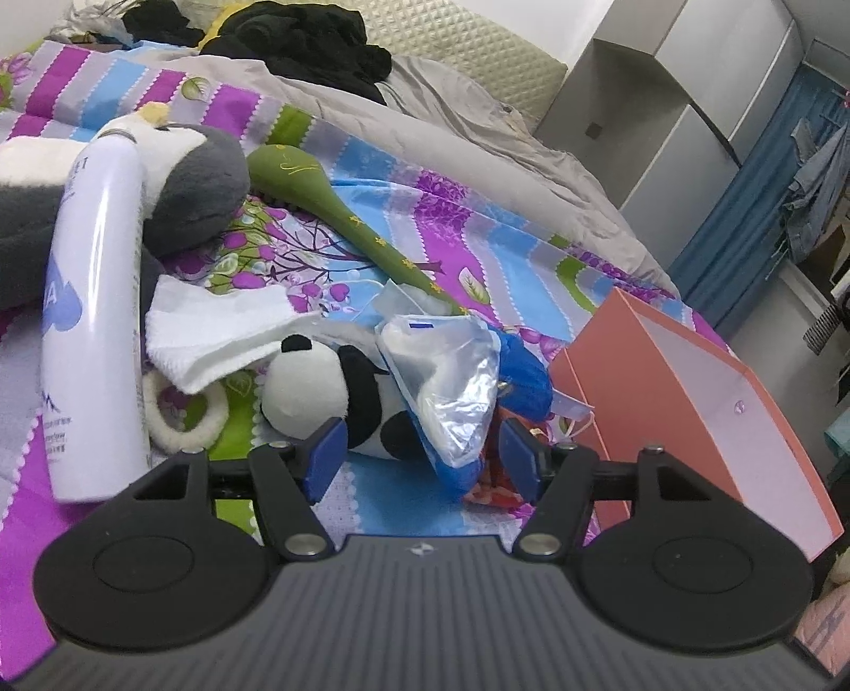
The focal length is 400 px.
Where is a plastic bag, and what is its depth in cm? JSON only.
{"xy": [441, 361], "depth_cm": 19.8}
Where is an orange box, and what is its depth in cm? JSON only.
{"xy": [653, 380], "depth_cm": 27.8}
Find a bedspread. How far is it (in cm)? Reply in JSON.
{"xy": [529, 286], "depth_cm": 53.4}
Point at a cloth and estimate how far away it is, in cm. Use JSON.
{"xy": [317, 44], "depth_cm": 69.1}
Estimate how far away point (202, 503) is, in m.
0.064
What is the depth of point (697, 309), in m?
1.989
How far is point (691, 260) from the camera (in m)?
2.069
